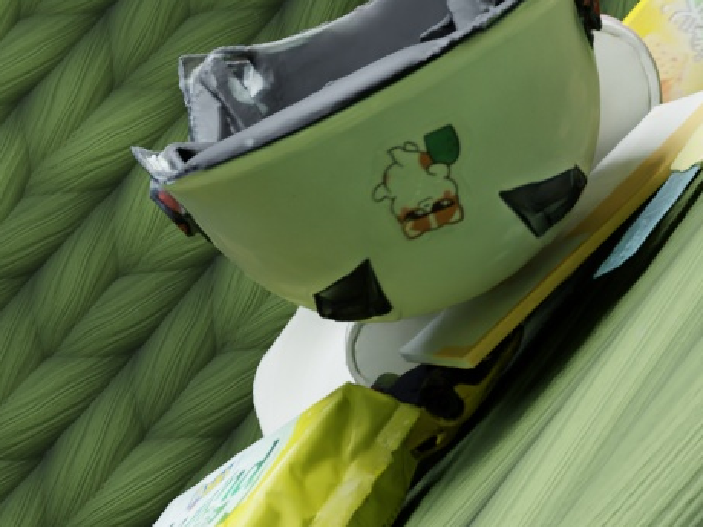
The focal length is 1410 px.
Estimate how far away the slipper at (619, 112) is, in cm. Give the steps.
Opposite edges: (643, 43), (364, 382)
True size parallel to the image plane ≈ 26.5 cm
Apparent size = √((643 - 364)² + (382 - 43)²) = 439 px
Distance = focal length × true size / apparent size = 1410 × 26.5 / 439 = 85.1 cm
